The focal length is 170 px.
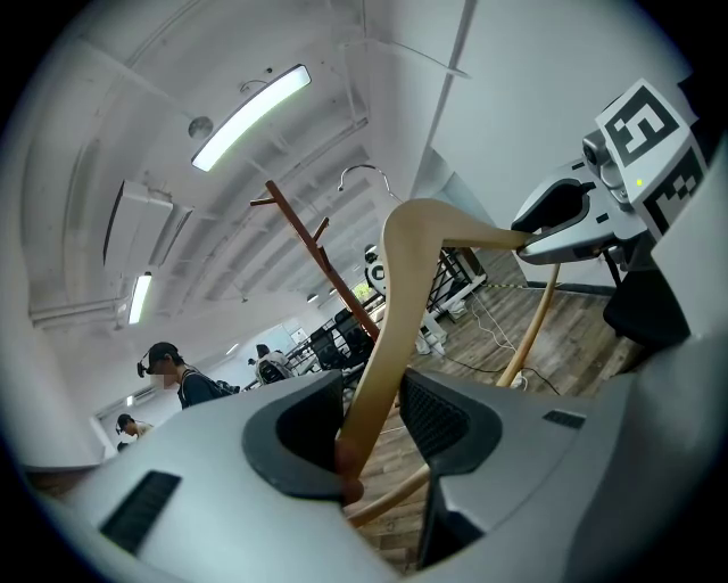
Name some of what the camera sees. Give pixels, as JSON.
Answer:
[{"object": "wire hook", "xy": [363, 164]}, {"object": "ceiling lights", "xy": [251, 115]}]

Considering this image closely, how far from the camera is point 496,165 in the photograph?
114.4 cm

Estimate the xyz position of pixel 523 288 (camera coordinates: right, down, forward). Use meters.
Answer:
(2.031, -0.013, 1.758)

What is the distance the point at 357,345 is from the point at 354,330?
264mm

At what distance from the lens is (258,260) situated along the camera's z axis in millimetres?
4014

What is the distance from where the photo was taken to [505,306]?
1794 mm

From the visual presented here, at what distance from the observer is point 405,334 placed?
10.1 centimetres

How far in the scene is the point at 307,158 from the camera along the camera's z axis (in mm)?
2237

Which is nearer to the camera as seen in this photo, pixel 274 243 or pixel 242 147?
pixel 242 147

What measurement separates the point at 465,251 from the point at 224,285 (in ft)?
18.666

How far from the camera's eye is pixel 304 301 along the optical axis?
207.97 inches

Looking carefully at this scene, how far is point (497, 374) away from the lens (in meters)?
1.134

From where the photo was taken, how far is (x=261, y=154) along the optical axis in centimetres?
173.5

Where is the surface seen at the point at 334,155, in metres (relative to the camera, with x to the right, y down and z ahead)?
(-0.614, -2.639, 2.842)

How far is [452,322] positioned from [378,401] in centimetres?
273.8

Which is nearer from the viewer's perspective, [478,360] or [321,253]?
[321,253]

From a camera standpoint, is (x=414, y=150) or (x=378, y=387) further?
(x=414, y=150)

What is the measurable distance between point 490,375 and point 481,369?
0.444 ft
